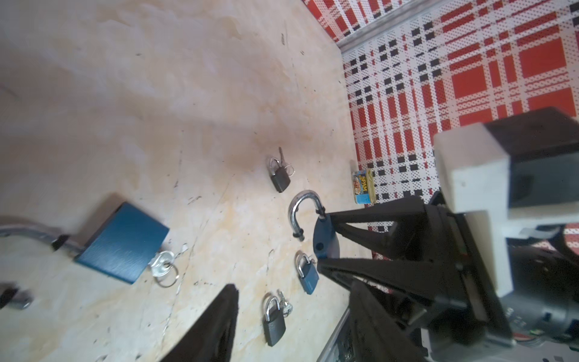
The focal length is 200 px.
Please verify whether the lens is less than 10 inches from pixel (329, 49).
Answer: No.
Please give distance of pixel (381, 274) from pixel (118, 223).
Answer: 7.4 inches.
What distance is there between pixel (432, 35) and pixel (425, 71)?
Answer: 3.8 inches.
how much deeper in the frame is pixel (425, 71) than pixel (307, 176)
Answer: 9.0 inches.
